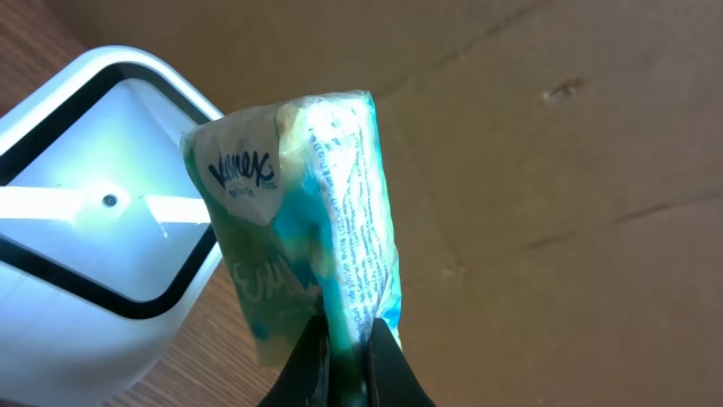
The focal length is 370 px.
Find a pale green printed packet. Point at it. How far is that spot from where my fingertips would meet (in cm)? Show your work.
Where the fingertips would meet: at (357, 336), depth ~ 9.5 cm
Pale green printed packet: at (285, 165), depth ~ 7.4 cm
Ahead = object depth - fingertip depth = 7.4 - 9.5 = -2.1 cm
Right of the fingertips ~ -1.5 cm
Down from the fingertips ~ -4.2 cm
Distance = sqrt(ahead**2 + right**2 + down**2) = sqrt((-2.1)**2 + (-1.5)**2 + (-4.2)**2) = 4.9 cm
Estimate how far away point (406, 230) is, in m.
0.268
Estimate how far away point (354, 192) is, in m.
0.081
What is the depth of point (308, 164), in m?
0.073
